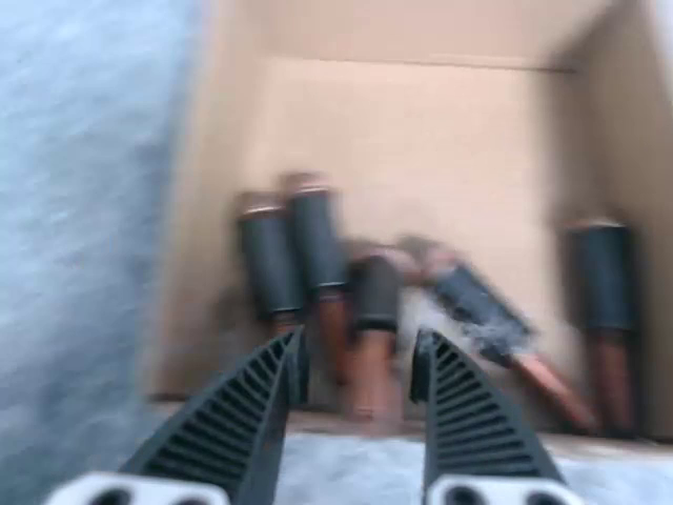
- Need depth of the cardboard box @ column 421, row 117 from the camera.
A. 0.36 m B. 0.13 m C. 0.22 m
- C
- What's the as-the-crow-flies distance from the cardboard box @ column 421, row 117 to point column 378, row 481?
A. 0.45 m B. 0.31 m C. 0.22 m D. 0.15 m
- D
- Calculate the distance from point column 299, row 167 to point column 399, row 125.
A. 0.08 m B. 0.05 m C. 0.03 m D. 0.02 m
- B
- Could you estimate how far point column 399, row 125 is from the camera?
A. 0.22 m B. 0.10 m
- A
- how far away is point column 378, row 481 from the camera in this shot
A. 0.35 m B. 0.16 m
- B
